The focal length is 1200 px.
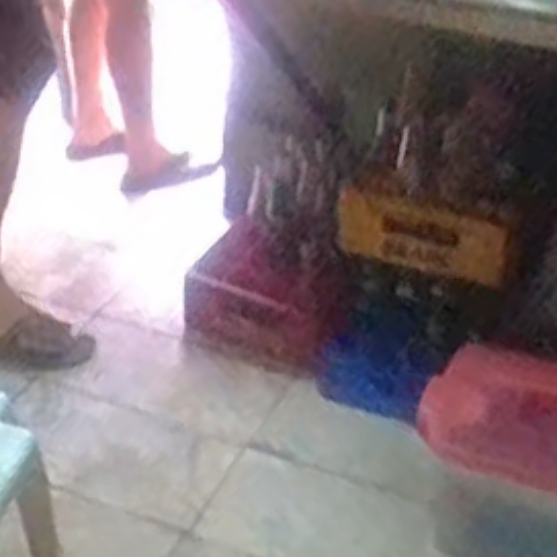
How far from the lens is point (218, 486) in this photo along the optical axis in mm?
1832

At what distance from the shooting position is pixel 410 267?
1855 mm

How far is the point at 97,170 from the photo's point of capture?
7.517ft

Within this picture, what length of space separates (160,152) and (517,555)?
1.281m

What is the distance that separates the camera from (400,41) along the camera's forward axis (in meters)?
1.589

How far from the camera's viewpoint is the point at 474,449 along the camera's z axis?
161.3 cm

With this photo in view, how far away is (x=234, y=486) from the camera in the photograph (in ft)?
6.001

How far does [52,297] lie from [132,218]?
0.214m

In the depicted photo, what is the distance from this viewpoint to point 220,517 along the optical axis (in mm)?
1776

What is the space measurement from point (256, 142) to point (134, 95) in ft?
1.461

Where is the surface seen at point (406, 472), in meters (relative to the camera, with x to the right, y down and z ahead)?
(0.189, 0.284, 1.799)

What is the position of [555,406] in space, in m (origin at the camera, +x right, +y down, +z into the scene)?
(0.387, 0.177, 1.698)

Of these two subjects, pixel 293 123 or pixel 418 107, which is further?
pixel 293 123

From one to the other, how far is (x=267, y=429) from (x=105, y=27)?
2.943 ft

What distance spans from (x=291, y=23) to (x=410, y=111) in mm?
214

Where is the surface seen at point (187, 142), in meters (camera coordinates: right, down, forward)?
(-0.203, -0.304, 2.659)

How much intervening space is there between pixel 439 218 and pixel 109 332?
23.36 inches

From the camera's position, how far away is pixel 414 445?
179.2cm

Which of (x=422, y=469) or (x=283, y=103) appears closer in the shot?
(x=422, y=469)

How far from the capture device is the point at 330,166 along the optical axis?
6.971 ft
